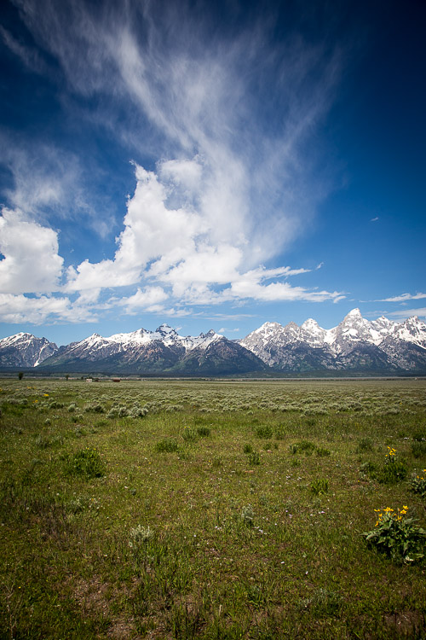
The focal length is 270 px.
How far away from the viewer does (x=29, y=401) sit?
29250 mm

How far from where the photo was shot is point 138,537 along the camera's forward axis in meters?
6.99

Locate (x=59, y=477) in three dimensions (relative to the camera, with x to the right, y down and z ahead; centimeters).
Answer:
(-582, 595, 1033)

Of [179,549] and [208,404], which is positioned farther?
[208,404]

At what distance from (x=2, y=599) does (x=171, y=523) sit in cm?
393

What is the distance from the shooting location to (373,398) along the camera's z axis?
39.4 meters

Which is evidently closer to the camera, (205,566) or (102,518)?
(205,566)

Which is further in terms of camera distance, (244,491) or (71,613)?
(244,491)

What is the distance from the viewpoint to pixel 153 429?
1834 centimetres

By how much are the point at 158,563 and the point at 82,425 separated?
14887 mm

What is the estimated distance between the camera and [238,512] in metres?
8.34

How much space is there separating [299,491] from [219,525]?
341 cm

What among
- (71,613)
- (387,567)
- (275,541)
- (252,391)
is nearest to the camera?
(71,613)

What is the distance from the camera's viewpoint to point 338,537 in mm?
7047

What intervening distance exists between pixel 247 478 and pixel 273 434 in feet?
23.1

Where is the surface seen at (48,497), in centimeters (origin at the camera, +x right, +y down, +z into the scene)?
(-532, 573, 885)

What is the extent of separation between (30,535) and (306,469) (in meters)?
9.75

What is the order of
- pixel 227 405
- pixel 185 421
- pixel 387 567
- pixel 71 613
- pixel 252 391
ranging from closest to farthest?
pixel 71 613, pixel 387 567, pixel 185 421, pixel 227 405, pixel 252 391

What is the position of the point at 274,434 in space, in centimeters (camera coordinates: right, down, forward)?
(389, 722, 1720)

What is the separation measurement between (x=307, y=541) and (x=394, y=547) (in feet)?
6.44

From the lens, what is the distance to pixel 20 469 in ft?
34.8

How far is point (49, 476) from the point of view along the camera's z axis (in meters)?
10.3

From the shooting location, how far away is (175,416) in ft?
75.3
